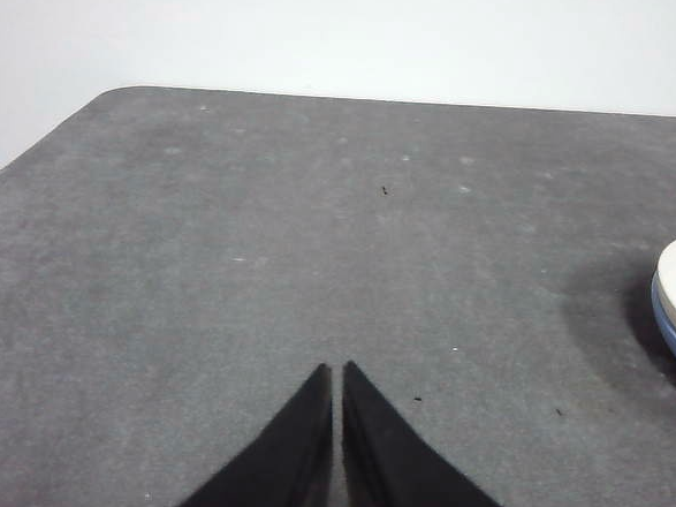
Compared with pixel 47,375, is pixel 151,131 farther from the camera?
Yes.

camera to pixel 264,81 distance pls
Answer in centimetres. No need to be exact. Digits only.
68

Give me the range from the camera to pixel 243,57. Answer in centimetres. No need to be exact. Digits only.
67

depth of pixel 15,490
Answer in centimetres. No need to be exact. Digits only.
22

